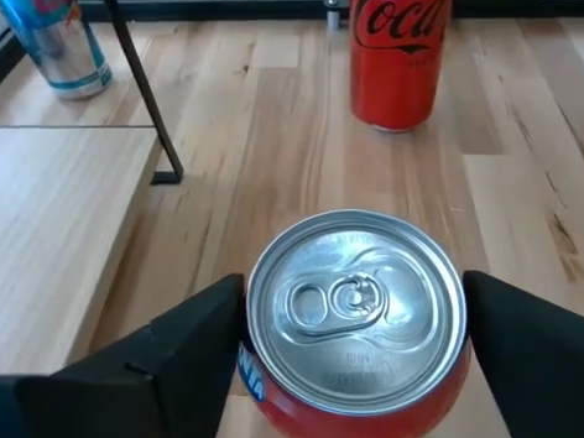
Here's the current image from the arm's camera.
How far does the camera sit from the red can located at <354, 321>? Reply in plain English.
The red can located at <354, 321> lies at roughly 92 mm from the camera.
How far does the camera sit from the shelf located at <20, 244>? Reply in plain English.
The shelf located at <20, 244> lies at roughly 216 mm from the camera.
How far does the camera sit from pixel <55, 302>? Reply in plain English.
Pixel <55, 302> lies at roughly 194 mm from the camera.
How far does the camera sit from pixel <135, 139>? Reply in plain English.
Pixel <135, 139> lies at roughly 259 mm from the camera.
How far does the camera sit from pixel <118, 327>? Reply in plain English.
Pixel <118, 327> lies at roughly 231 mm from the camera.
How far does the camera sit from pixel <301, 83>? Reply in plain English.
Pixel <301, 83> lies at roughly 357 mm from the camera.
